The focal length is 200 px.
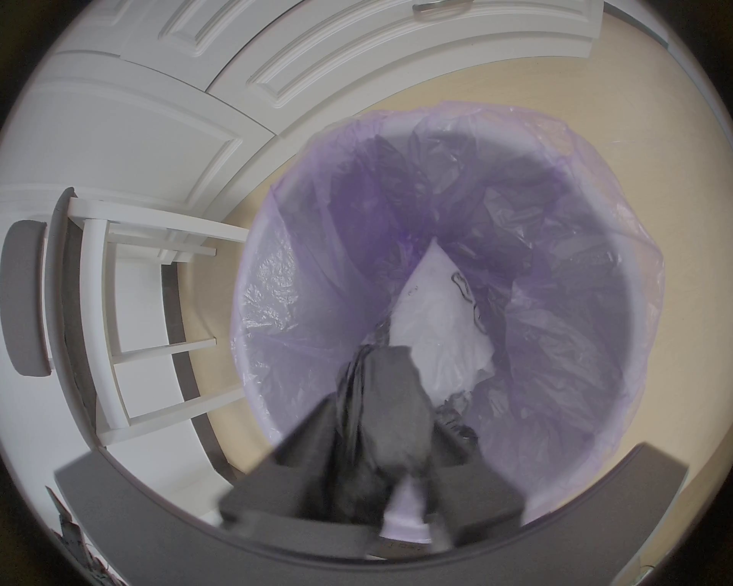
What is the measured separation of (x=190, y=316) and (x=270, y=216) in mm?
1032

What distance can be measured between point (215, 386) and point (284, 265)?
0.91m

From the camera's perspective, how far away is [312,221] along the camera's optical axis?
0.11 m

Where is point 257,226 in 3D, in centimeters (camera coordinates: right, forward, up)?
(-6.5, 10.6, 4.0)

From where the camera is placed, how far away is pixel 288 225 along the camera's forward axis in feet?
0.35

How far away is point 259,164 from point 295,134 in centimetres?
12.5

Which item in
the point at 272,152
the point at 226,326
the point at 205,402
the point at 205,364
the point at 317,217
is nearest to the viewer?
the point at 317,217

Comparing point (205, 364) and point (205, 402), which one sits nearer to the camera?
point (205, 402)

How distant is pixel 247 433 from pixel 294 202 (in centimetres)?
85.5

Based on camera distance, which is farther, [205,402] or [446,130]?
[205,402]

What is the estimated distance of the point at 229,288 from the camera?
0.56 meters

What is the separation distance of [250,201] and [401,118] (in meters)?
0.59

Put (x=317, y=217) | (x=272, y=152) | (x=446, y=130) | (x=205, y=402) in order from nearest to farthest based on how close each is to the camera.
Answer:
(x=446, y=130) < (x=317, y=217) < (x=205, y=402) < (x=272, y=152)

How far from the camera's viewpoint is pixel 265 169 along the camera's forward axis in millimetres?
434

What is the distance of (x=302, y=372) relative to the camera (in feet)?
0.44

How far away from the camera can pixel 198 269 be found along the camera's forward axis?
681 mm

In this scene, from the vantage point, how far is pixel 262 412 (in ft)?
0.39

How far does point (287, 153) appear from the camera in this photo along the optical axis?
404 mm

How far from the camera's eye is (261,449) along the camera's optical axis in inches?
21.65

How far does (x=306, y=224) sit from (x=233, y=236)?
31.3 centimetres

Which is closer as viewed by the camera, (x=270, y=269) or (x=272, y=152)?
(x=270, y=269)

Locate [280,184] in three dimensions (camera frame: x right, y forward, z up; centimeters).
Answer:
(-4.8, 9.7, 6.1)

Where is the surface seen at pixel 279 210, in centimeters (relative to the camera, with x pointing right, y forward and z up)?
(-4.9, 10.2, 4.7)
